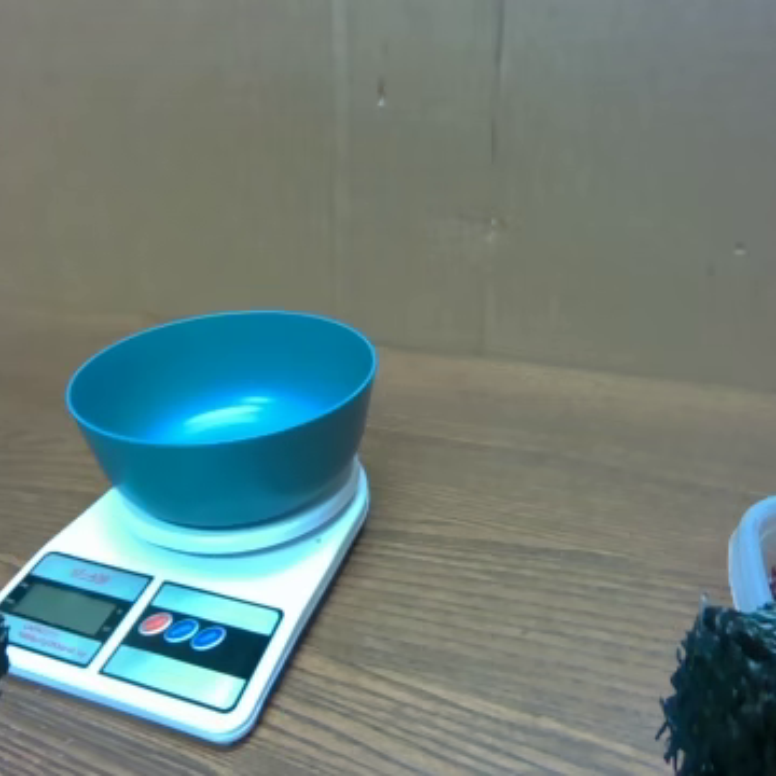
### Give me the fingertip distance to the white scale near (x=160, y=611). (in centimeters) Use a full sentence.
Measured at the fingertips, my distance to the white scale near (x=160, y=611) is 26.5 centimeters.

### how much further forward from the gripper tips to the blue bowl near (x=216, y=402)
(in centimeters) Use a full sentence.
The along-axis distance from the fingertips to the blue bowl near (x=216, y=402) works out to 34.5 centimeters.

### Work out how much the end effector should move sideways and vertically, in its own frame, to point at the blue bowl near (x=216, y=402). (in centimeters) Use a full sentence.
To center the blue bowl near (x=216, y=402) on the tool axis, the gripper moves 9.0 centimeters left and 13.1 centimeters down.

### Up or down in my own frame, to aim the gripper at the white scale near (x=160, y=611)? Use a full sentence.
To aim directly at the white scale near (x=160, y=611), the end effector must shift, in its own frame, down.

